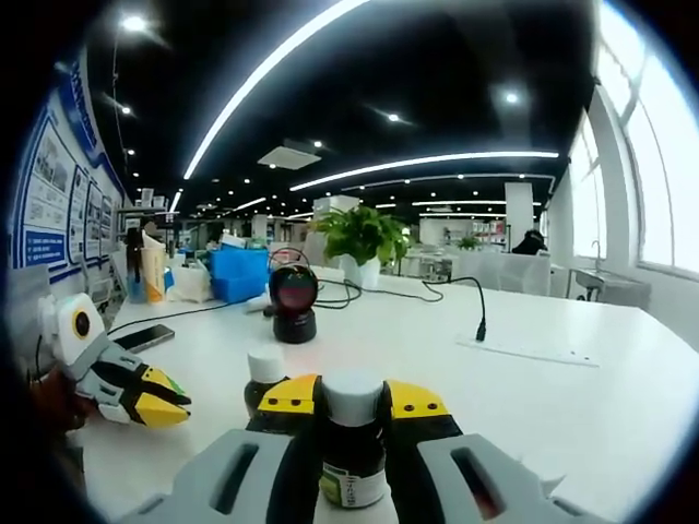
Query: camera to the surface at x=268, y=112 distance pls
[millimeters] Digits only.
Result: 2615
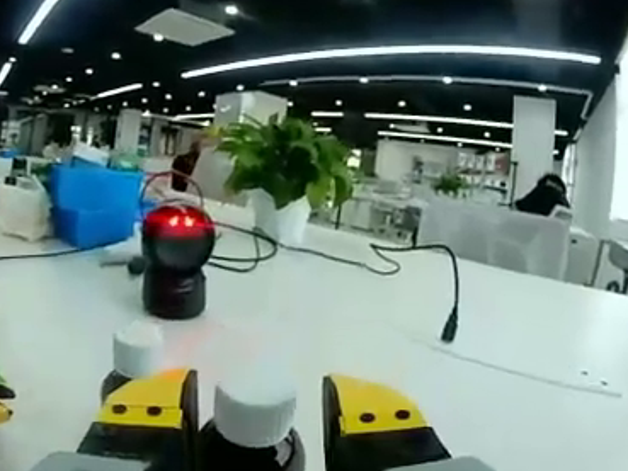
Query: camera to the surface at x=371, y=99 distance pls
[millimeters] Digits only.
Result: 4958
